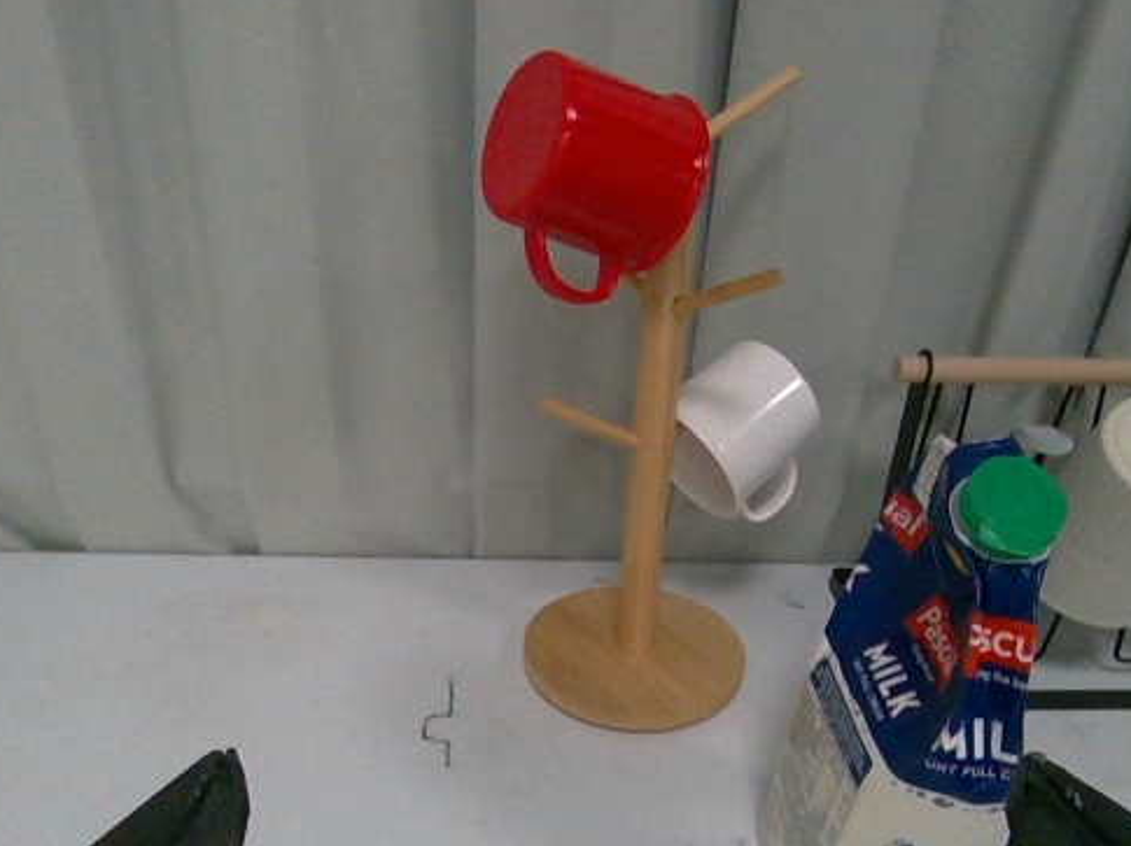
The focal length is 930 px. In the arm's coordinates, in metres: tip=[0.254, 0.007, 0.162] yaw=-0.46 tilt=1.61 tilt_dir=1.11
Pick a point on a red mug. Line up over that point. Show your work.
Red mug: at (595, 159)
Going straight down, the gripper lands: below the image
Gap right in the image ≈ 0.017 m
Gap up in the image ≈ 0.292 m
Image right, in the arm's axes = (cos(yaw), sin(yaw)) = (cos(-0.46), sin(-0.46)) = (0.896, -0.444)
Image up, in the arm's axes = (-sin(yaw), cos(yaw)) = (0.444, 0.896)
Move = gap right × image right + gap up × image up = 0.017 × (0.896, -0.444) + 0.292 × (0.444, 0.896) = (0.145, 0.254) m
New position = tip + move = (0.254, 0.007) + (0.145, 0.254) = (0.399, 0.261) m
Distance to move = √(0.145² + 0.254²) = 0.292 m
Lined up before the move (within 0.02 m)? 0.292 ≥ 0.02, so no
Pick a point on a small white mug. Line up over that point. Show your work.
Small white mug: at (749, 411)
Going straight down, the gripper lands: below the image
Gap right in the image ≈ 0.106 m
Gap up in the image ≈ 0.357 m
Image right, in the arm's axes = (cos(yaw), sin(yaw)) = (cos(-0.46), sin(-0.46)) = (0.896, -0.444)
Image up, in the arm's axes = (-sin(yaw), cos(yaw)) = (0.444, 0.896)
Move = gap right × image right + gap up × image up = 0.106 × (0.896, -0.444) + 0.357 × (0.444, 0.896) = (0.253, 0.273) m
New position = tip + move = (0.254, 0.007) + (0.253, 0.273) = (0.507, 0.280) m
Distance to move = √(0.253² + 0.273²) = 0.372 m
Lined up before the move (within 0.02 m)? 0.372 ≥ 0.02, so no
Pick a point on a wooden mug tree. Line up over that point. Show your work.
Wooden mug tree: at (630, 656)
Going straight down, the gripper lands: below the image
Gap right in the image ≈ 0.059 m
Gap up in the image ≈ 0.353 m
Image right, in the arm's axes = (cos(yaw), sin(yaw)) = (cos(-0.46), sin(-0.46)) = (0.896, -0.444)
Image up, in the arm's axes = (-sin(yaw), cos(yaw)) = (0.444, 0.896)
Move = gap right × image right + gap up × image up = 0.059 × (0.896, -0.444) + 0.353 × (0.444, 0.896) = (0.210, 0.290) m
New position = tip + move = (0.254, 0.007) + (0.210, 0.290) = (0.464, 0.297) m
Distance to move = √(0.210² + 0.290²) = 0.358 m
Lined up before the move (within 0.02 m)? 0.358 ≥ 0.02, so no
